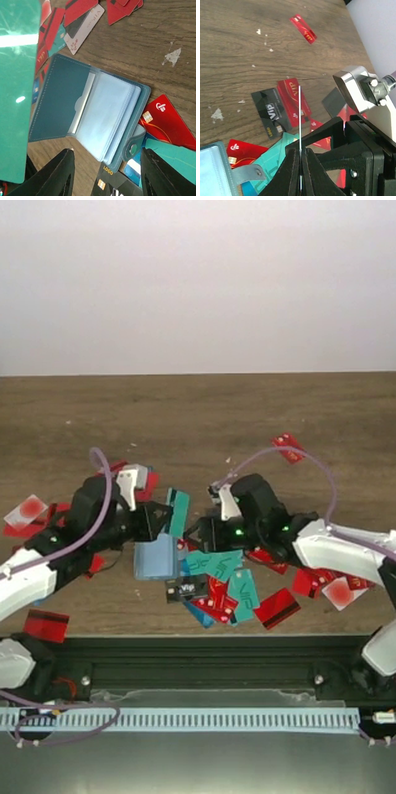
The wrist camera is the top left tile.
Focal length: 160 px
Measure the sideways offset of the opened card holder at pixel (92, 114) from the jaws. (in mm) left 18mm
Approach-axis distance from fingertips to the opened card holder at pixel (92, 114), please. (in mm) 107mm
